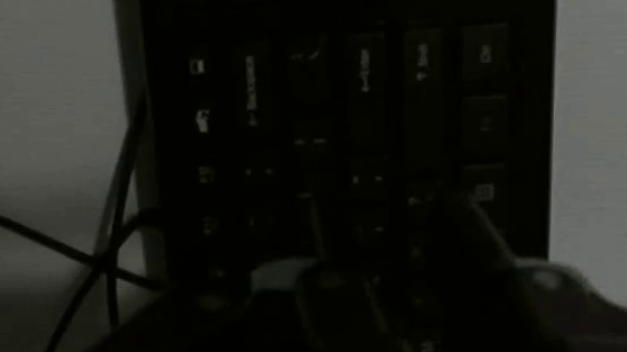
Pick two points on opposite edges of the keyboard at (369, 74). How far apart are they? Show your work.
Physical size: about 15.1 cm
Edges: (127, 74), (552, 74)
Size in pixels = 552 - 127 = 425 px
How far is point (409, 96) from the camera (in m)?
0.278
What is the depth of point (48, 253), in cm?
34.2
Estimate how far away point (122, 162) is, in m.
0.321
